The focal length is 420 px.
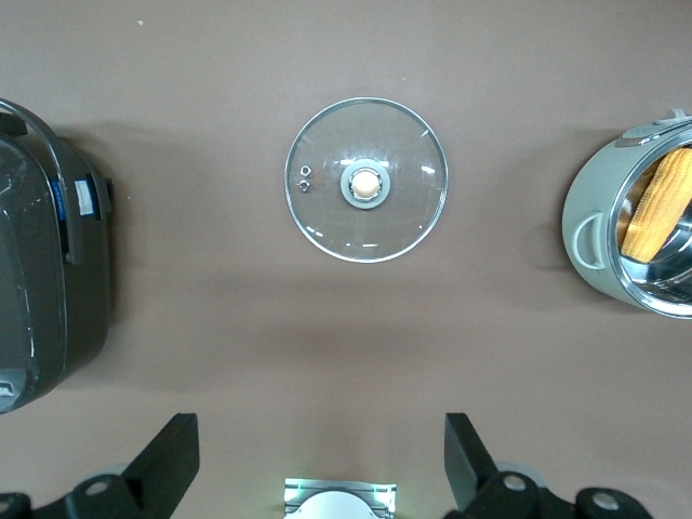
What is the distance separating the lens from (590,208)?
53.2 cm

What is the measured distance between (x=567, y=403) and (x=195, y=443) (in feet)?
2.313

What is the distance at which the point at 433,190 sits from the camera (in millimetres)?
622

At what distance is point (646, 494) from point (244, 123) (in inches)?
35.92

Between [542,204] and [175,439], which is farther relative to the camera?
[542,204]

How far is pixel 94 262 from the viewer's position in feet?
1.855

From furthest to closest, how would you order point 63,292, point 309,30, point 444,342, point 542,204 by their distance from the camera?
point 444,342, point 542,204, point 309,30, point 63,292

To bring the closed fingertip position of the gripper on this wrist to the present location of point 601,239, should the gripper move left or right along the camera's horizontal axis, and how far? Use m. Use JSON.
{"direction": "right", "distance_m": 0.319}

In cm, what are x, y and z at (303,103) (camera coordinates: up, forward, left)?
(23.0, 59.7, 6.6)

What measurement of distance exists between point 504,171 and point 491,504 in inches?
23.06

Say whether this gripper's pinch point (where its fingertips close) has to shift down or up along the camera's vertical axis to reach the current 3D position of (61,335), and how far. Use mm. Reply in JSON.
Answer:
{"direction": "down", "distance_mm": 26}

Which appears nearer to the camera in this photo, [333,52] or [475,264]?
[333,52]

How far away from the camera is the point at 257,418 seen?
2.310ft

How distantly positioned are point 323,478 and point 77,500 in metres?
0.705

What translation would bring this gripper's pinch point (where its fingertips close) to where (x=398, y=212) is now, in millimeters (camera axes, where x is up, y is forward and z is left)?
(140, 465, -84)

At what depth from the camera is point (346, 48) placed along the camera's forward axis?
0.581m

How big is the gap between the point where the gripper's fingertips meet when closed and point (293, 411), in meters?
0.573

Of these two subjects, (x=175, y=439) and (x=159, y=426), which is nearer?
(x=175, y=439)

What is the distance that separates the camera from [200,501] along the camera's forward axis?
2.429ft

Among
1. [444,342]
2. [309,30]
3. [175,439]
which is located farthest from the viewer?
[444,342]

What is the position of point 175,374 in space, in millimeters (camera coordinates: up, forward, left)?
(-182, 689, 287)

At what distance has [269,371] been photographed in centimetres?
68.5

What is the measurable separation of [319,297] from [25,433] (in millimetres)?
565

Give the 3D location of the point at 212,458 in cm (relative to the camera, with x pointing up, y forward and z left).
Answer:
(-33.8, 72.2, 23.7)

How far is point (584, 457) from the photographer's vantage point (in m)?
0.714

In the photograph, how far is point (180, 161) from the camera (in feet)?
2.022

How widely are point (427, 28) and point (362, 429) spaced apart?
2.052ft
